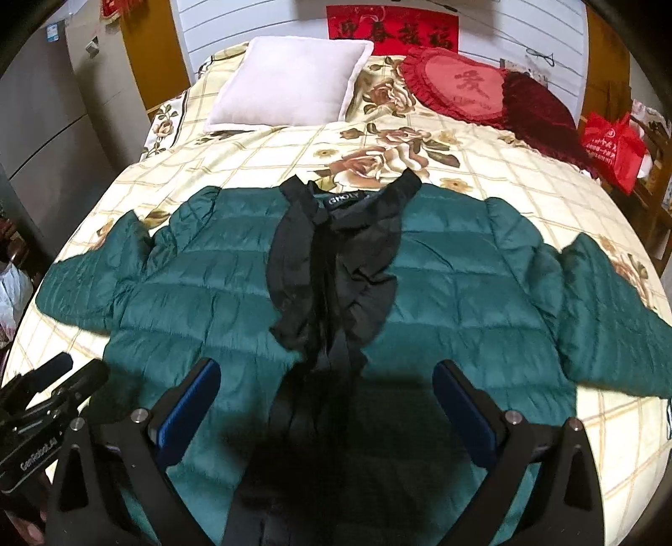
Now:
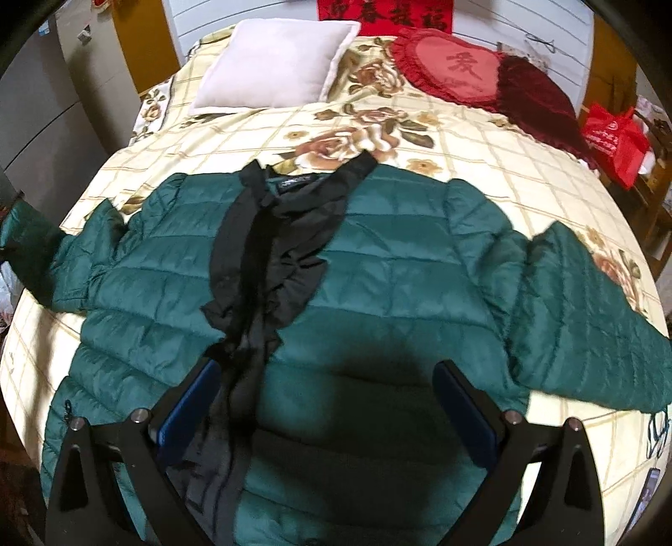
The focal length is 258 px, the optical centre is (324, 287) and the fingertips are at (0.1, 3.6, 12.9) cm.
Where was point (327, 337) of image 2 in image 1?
[409, 351]
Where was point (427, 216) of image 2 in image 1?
[475, 232]
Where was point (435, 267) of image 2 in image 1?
[491, 280]
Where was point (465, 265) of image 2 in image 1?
[515, 277]
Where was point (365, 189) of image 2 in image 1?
[416, 207]
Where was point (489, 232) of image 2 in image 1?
[530, 245]
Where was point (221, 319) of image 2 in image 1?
[295, 340]
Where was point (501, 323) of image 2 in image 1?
[551, 326]
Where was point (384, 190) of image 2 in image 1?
[433, 208]
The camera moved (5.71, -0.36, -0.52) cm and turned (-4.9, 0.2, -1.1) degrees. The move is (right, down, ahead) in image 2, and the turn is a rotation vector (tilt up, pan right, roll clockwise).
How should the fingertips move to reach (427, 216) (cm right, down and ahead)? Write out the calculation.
Match in image 1: (475, 232)
Lens distortion: too large to triangulate
Depth ≈ 22.7 cm
Right of the camera ≈ 9.9 cm
Down from the camera ≈ -6.8 cm
From the fingertips = (right, down, depth) - fingertips = (9.9, -6.8, 22.7) - (0.1, 3.6, 12.9) = (9.8, -10.4, 9.8) cm
Between the fingers? no
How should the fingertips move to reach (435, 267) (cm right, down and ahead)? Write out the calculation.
Match in image 1: (491, 280)
Lens distortion: too large to triangulate
Depth ≈ 19.9 cm
Right of the camera ≈ 9.2 cm
Down from the camera ≈ -1.7 cm
From the fingertips = (right, down, depth) - fingertips = (9.2, -1.7, 19.9) - (0.1, 3.6, 12.9) = (9.1, -5.3, 7.0) cm
Between the fingers? no
